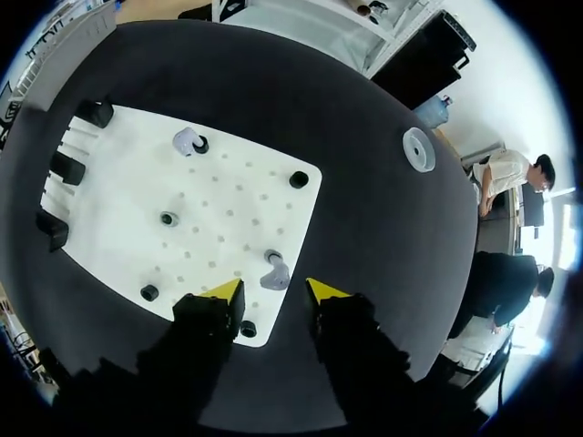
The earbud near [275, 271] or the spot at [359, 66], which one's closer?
the earbud near [275, 271]
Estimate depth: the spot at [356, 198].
170 mm
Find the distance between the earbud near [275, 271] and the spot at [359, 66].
1481 mm
